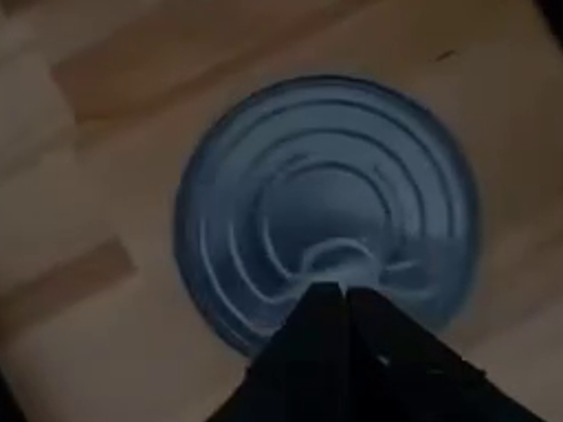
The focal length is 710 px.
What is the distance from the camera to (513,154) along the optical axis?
0.739 feet

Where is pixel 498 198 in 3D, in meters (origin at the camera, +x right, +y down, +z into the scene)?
(0.069, -0.004, 0.226)

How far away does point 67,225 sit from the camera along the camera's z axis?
22.7 cm

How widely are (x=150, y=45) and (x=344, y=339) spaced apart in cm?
16.3

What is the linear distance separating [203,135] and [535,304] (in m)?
0.118

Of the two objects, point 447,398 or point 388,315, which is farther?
point 388,315

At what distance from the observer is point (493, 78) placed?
22.5 cm

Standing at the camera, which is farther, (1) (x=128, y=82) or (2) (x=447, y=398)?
(1) (x=128, y=82)

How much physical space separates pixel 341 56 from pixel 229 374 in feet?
0.352

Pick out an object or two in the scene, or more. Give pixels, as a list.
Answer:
- silver-lidded round tin [330, 212]

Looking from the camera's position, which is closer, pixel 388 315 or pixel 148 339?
pixel 388 315

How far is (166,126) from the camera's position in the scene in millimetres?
226

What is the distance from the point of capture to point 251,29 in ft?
0.738

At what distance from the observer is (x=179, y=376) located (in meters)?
0.228

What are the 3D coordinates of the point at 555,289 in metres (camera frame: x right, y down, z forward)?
(0.087, 0.025, 0.226)

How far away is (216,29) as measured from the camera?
0.225 metres

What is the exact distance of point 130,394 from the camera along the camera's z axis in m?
0.228

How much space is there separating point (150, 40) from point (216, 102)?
1.13 inches
